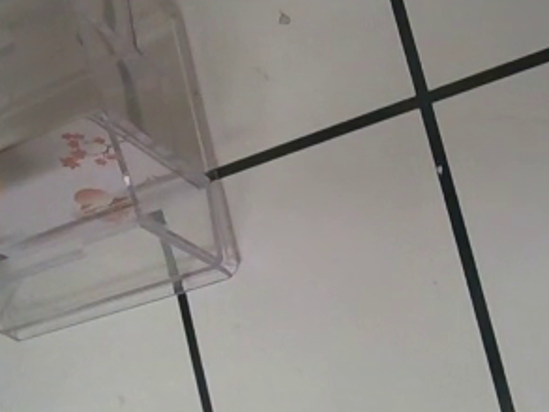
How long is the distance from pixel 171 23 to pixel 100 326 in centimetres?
11.3

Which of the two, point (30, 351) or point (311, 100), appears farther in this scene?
point (30, 351)

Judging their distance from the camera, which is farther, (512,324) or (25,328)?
(25,328)

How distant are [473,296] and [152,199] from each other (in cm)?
10.9

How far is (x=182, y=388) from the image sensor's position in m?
0.257

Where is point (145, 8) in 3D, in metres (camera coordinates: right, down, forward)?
(-0.046, -0.071, 0.272)

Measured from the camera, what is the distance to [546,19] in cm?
21.0

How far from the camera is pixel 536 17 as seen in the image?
8.32 inches

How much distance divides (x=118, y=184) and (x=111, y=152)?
0.038ft

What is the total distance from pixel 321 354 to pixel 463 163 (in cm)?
7.5

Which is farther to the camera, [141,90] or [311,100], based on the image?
[141,90]

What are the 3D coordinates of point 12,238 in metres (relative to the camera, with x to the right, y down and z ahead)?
(-0.093, 0.012, 0.264)

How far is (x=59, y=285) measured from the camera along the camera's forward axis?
282mm

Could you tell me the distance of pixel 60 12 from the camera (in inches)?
11.43

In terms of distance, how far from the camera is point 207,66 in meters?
0.260

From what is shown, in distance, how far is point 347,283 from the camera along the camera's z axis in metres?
0.232

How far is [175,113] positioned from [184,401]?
0.101 meters

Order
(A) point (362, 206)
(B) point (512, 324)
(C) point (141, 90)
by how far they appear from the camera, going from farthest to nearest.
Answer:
(C) point (141, 90), (A) point (362, 206), (B) point (512, 324)

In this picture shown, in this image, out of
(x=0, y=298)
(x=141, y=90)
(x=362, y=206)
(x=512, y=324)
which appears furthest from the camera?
(x=0, y=298)

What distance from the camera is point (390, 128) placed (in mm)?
229

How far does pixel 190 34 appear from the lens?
26.4 cm

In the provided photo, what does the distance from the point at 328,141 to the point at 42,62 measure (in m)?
0.126

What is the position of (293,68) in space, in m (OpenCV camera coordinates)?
(0.006, -0.045, 0.245)
